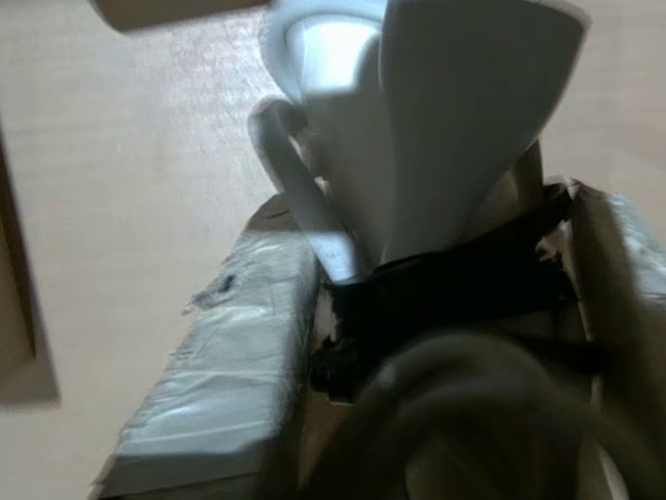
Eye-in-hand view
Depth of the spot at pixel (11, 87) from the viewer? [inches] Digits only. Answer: 17.7
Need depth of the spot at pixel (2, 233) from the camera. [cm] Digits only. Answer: 46.7
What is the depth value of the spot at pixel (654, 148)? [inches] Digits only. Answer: 16.8
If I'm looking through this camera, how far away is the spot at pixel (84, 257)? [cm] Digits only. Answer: 46.8
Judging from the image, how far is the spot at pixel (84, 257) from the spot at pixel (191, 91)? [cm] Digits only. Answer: 14.1
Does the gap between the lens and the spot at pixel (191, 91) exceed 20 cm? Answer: yes
